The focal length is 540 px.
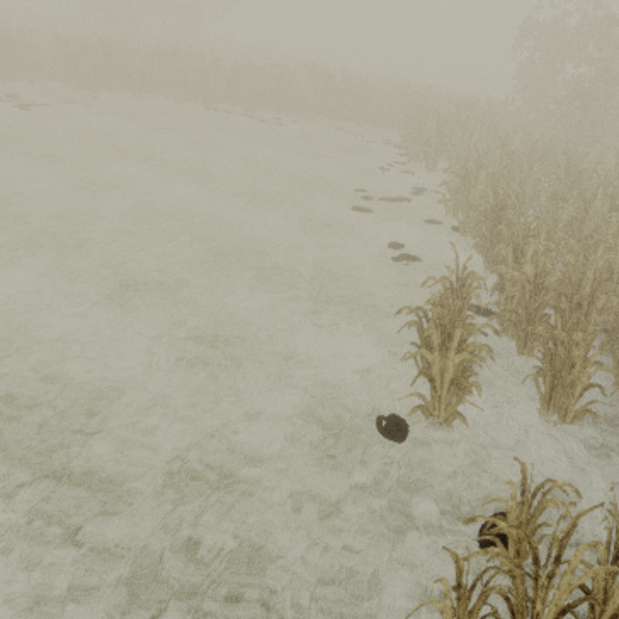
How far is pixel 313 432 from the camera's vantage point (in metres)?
6.66

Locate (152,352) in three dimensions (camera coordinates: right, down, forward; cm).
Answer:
(-211, 59, 798)

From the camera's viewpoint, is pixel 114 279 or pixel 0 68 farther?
pixel 0 68

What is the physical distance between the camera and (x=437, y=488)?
5.75 metres

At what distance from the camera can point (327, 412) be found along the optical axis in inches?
275

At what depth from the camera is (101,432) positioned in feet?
21.6

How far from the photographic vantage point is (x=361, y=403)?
7.13 metres

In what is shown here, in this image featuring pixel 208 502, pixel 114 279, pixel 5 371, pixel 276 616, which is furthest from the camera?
pixel 114 279

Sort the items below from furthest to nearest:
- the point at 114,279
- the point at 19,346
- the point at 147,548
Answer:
the point at 114,279
the point at 19,346
the point at 147,548

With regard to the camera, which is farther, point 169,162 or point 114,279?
point 169,162

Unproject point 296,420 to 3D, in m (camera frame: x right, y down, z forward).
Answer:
(-0.11, 1.37, 6.85)

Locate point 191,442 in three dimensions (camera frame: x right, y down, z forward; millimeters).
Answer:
(-1284, 1508, 6473)

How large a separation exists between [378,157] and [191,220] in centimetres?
865

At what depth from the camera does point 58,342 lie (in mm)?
8097

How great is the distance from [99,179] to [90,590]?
1117 centimetres

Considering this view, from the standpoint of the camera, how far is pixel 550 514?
5320mm

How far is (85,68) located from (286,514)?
2143 centimetres

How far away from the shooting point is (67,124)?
59.7 feet

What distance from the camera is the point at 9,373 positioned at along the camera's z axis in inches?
294

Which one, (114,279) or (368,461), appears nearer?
(368,461)

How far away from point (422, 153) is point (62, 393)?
1375 cm

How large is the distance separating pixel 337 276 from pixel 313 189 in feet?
17.3
